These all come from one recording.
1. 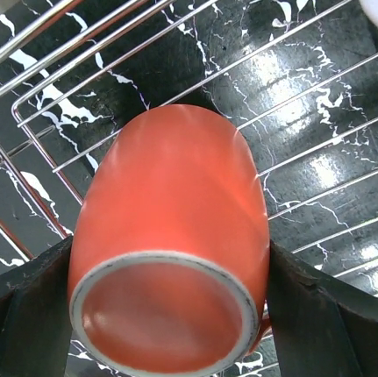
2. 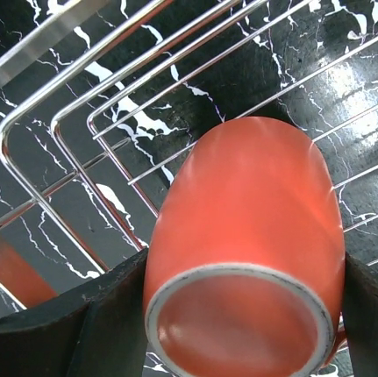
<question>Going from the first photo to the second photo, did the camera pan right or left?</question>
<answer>Left.</answer>
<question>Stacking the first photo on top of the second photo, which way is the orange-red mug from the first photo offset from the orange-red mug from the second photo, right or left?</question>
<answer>Left.</answer>
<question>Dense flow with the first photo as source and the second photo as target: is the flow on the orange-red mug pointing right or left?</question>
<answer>Right.</answer>
